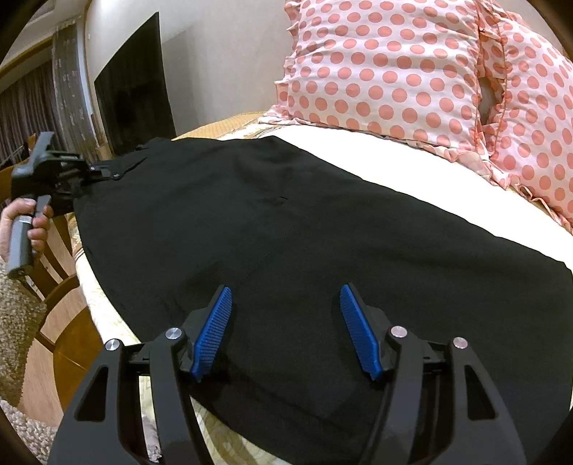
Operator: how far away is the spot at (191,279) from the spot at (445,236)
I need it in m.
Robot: around 0.186 meters
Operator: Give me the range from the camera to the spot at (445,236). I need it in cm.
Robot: around 14.1 centimeters
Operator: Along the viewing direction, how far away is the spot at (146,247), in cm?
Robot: around 15.7 centimeters
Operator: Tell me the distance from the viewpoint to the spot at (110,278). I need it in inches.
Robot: around 5.4 inches
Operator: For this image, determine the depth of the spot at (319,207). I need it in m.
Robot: around 0.180 meters
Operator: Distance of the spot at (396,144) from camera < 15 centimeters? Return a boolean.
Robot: false
